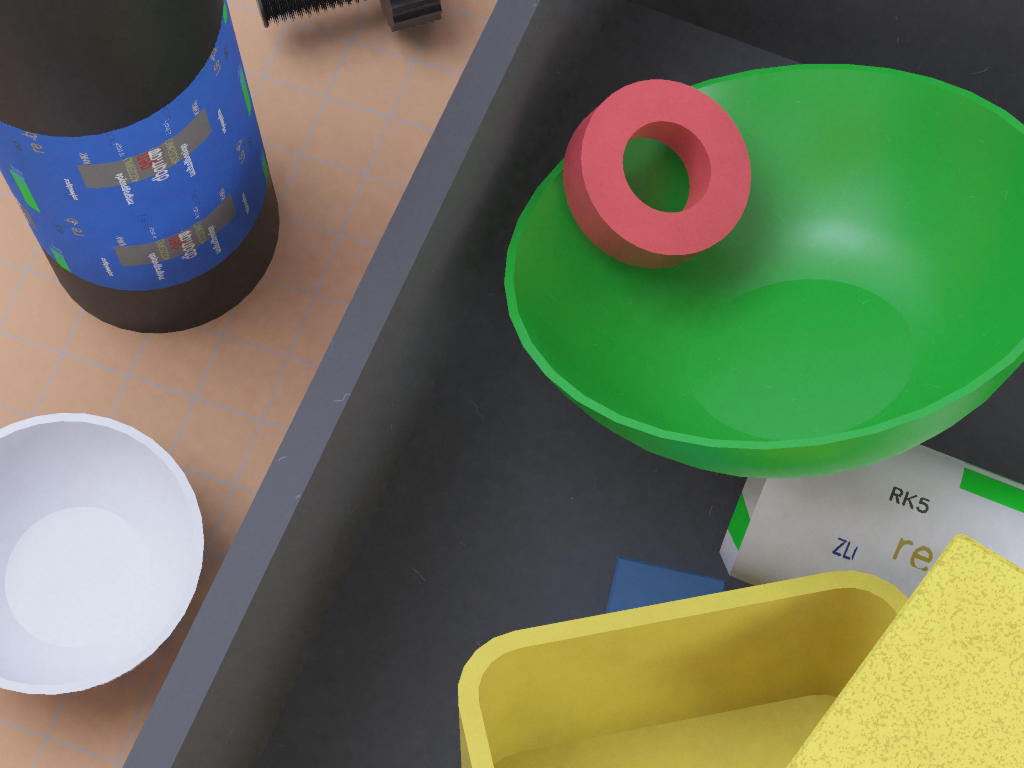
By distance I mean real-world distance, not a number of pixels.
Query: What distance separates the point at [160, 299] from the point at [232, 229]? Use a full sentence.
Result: The point at [160, 299] and the point at [232, 229] sit about 4.0 cm from each other.
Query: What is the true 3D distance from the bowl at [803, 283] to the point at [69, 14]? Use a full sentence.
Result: A straight line from the bowl at [803, 283] to the point at [69, 14] would be 28.1 cm long.
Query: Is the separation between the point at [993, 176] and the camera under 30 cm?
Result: no
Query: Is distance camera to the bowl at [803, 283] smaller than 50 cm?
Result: no
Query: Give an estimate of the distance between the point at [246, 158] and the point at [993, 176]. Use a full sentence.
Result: The segment joining the point at [246, 158] and the point at [993, 176] has a length of 25.0 cm.
